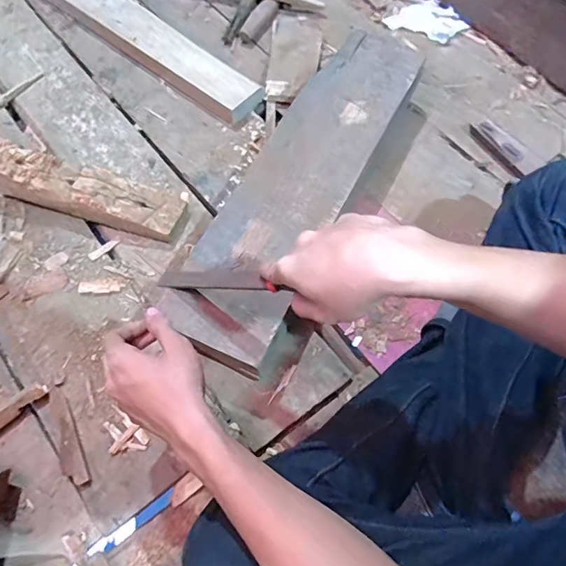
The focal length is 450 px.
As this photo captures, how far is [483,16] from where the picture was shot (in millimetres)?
869

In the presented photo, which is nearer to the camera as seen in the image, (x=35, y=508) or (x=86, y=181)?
(x=35, y=508)

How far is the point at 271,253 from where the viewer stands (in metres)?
0.57

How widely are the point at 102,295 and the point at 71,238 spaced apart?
11.7 centimetres

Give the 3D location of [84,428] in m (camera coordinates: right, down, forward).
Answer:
(-0.247, 0.181, 0.559)

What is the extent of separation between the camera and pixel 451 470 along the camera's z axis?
1.471 feet

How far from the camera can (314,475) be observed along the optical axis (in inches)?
16.03

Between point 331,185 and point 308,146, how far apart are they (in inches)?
3.05

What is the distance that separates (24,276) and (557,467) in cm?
76.6

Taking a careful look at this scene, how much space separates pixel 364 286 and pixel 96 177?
501mm

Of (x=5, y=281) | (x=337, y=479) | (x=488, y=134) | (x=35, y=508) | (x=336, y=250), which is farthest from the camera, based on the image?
(x=488, y=134)

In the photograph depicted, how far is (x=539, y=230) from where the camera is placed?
0.49 metres

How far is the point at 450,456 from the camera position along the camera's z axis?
1.494 ft

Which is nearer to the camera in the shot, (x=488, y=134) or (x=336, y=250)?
(x=336, y=250)

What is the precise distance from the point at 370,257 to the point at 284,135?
40.8 centimetres

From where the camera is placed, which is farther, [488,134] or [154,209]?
[488,134]

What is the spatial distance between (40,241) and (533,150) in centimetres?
81.6

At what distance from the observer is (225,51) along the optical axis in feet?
2.85

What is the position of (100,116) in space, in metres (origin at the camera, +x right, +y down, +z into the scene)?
(-0.320, -0.292, 0.786)

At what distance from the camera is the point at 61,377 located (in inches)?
23.20

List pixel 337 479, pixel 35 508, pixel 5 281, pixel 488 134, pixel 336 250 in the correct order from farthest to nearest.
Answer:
pixel 488 134, pixel 5 281, pixel 35 508, pixel 337 479, pixel 336 250

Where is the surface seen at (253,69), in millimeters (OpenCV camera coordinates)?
(-58, -421, 880)

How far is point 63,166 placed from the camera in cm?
66.5
